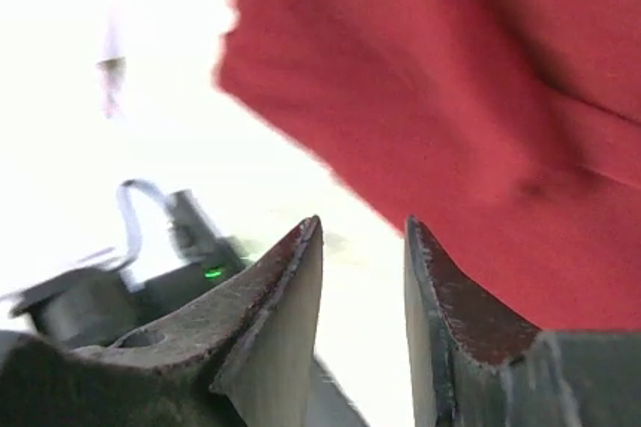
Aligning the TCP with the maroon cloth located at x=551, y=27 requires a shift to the right.
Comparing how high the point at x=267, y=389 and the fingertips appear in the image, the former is lower.
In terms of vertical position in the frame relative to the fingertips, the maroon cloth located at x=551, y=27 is further up.
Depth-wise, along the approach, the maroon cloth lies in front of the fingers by 0.082m.
